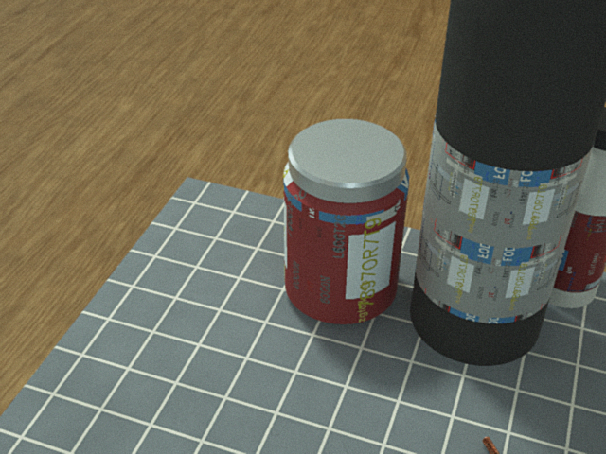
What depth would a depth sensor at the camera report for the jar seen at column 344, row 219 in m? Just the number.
0.49
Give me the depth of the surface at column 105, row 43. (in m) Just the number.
2.25
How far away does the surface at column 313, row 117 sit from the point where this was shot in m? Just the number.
1.97
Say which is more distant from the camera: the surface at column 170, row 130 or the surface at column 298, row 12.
surface at column 298, row 12
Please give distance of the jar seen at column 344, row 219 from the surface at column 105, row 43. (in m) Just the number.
1.92
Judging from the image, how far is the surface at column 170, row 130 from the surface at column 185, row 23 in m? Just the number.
0.56
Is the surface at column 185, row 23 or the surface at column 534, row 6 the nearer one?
surface at column 534, row 6
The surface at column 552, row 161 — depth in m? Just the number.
0.42
